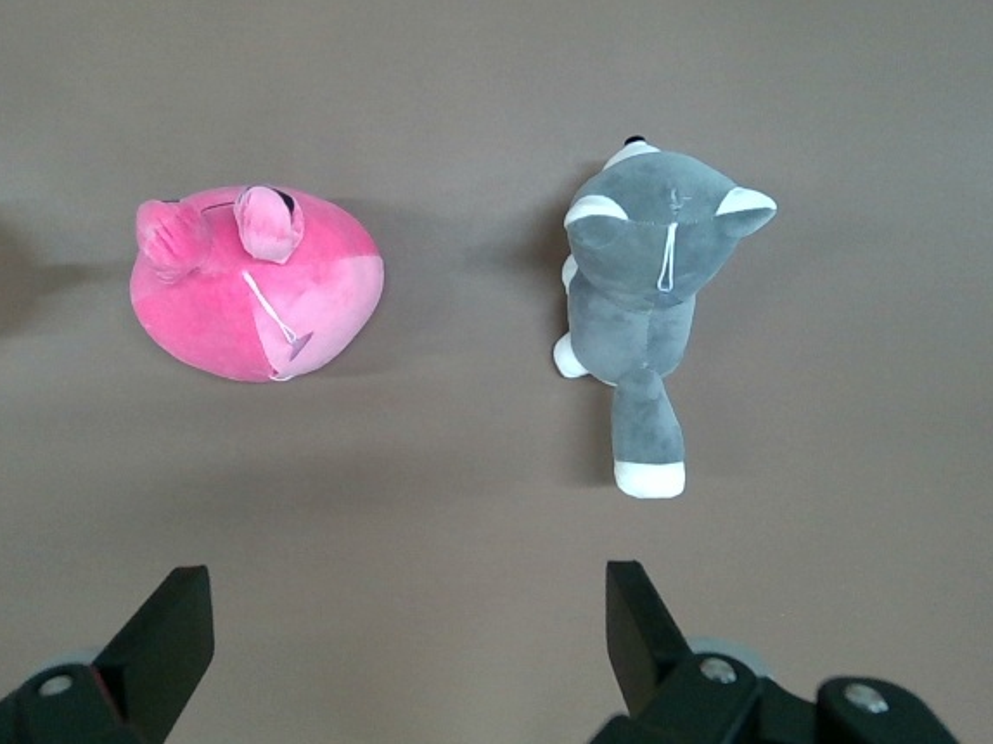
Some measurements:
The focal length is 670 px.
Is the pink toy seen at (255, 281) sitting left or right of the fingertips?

left

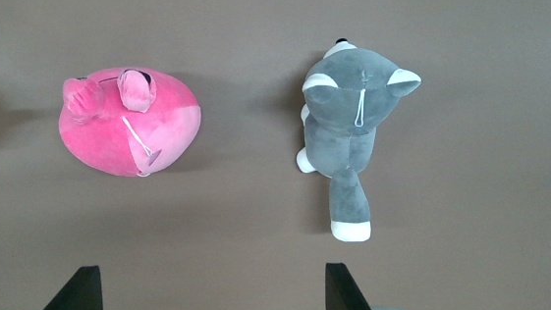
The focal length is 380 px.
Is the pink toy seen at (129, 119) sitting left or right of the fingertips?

left

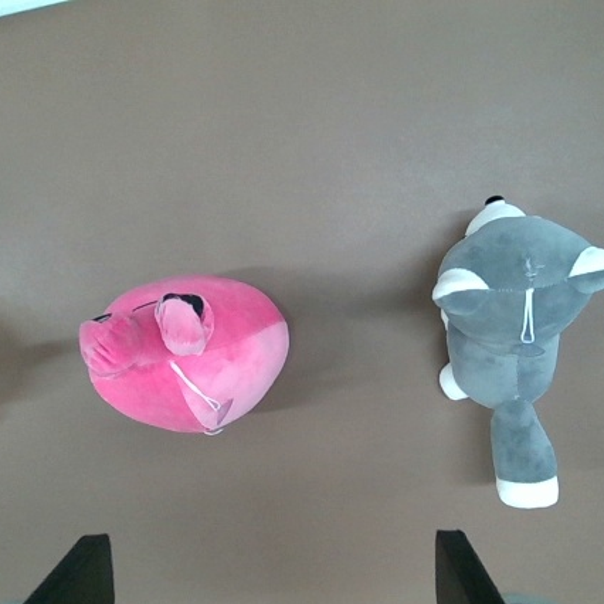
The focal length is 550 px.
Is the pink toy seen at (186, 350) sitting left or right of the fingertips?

left

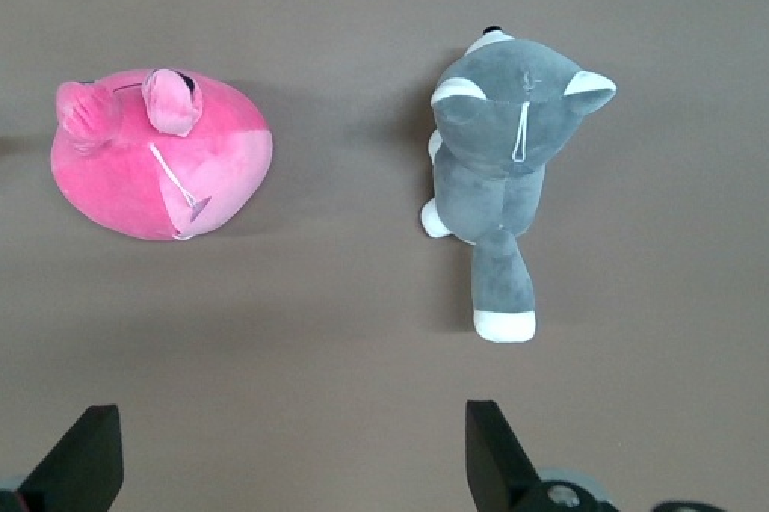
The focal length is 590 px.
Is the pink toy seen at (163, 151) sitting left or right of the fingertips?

left

